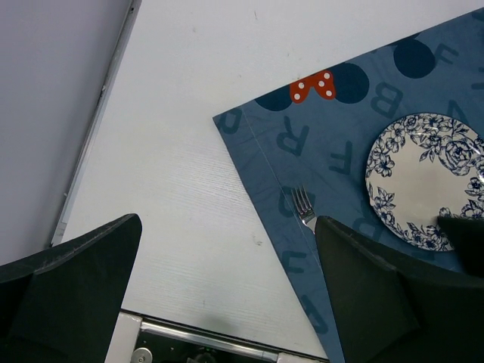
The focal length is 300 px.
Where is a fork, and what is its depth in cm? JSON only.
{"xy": [302, 204], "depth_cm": 45.3}
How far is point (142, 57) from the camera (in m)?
0.482
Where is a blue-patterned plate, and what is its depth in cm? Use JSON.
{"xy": [423, 178], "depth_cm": 46.1}
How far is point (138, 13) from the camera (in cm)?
49.6
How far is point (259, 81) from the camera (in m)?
0.482
